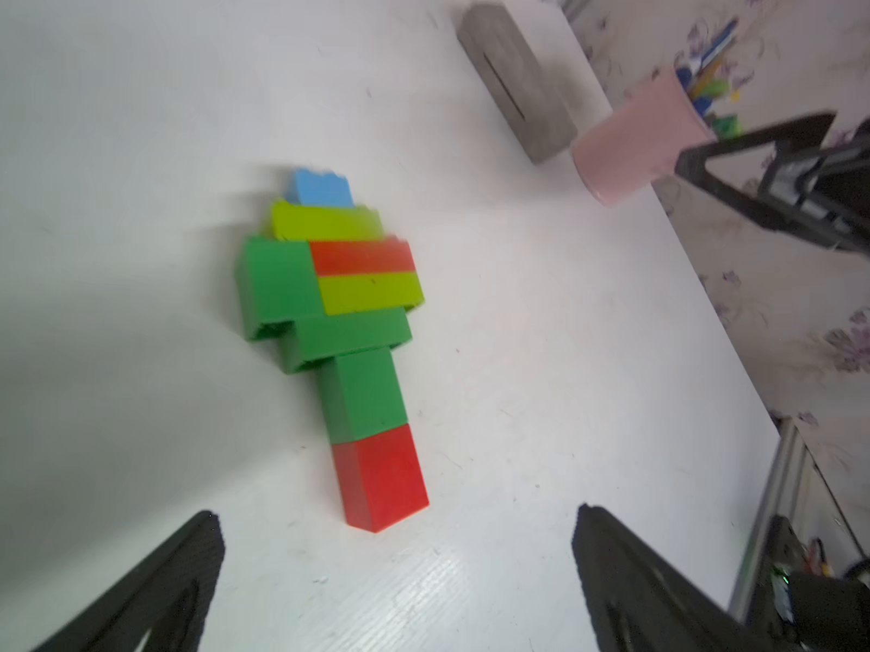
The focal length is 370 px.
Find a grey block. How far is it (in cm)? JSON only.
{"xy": [514, 85], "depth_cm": 37.4}
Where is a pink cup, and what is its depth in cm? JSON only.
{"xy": [632, 152], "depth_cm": 40.8}
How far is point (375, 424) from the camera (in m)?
0.18
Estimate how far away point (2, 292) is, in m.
0.15
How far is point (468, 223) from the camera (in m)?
0.31
